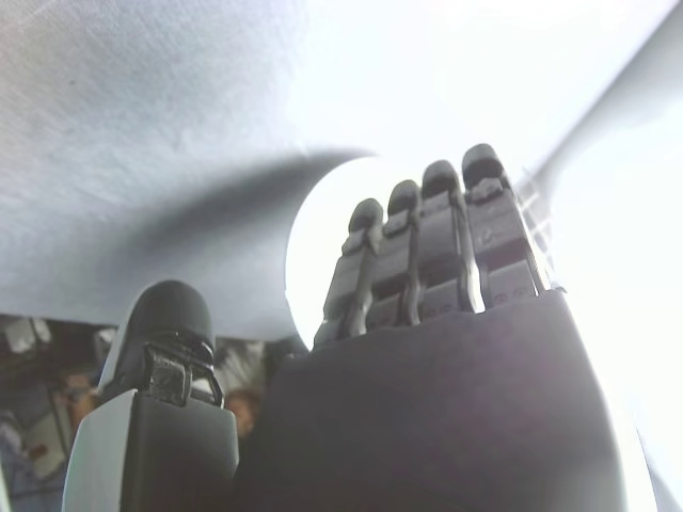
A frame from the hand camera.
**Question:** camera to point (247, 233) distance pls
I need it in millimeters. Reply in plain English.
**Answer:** The camera sees point (247, 233) at a depth of 337 millimeters.

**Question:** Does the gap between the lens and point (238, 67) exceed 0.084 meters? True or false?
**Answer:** true

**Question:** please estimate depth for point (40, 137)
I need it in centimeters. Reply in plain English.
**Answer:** From the viewpoint of this photo, point (40, 137) is 16 centimeters away.

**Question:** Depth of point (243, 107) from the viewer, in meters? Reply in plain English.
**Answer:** Looking through the camera, point (243, 107) is about 0.20 meters away.

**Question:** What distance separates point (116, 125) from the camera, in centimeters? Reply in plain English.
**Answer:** In camera coordinates, point (116, 125) has a depth of 18 centimeters.

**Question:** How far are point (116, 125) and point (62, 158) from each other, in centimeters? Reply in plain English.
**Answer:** As the crow flies, point (116, 125) to point (62, 158) is 3 centimeters.

